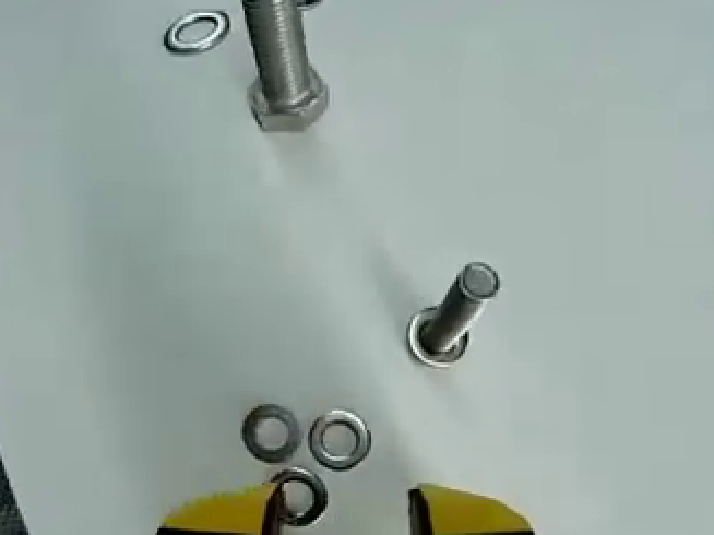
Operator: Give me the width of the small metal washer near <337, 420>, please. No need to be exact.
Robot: Approx. 0.02m
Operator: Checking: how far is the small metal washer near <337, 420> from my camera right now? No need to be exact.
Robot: Approx. 0.14m
